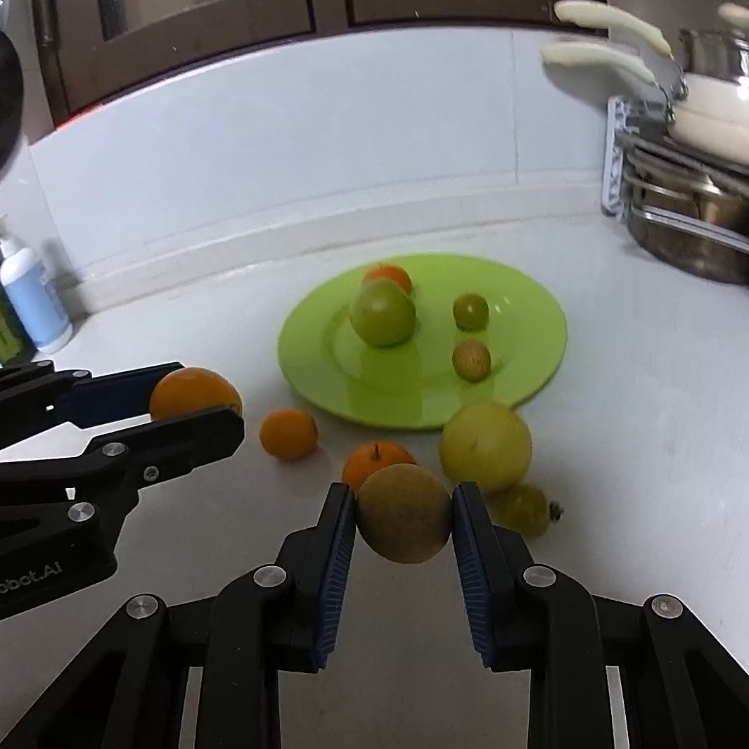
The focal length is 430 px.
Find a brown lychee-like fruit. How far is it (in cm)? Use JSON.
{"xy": [471, 360], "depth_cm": 28.0}
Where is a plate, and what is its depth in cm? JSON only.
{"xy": [531, 316], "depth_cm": 32.7}
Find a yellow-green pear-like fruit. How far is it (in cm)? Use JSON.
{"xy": [487, 446], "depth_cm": 20.3}
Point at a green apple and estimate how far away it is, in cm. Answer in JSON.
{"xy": [383, 313], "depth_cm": 30.4}
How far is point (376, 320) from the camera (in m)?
0.305
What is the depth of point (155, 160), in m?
0.387
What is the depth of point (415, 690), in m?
0.154
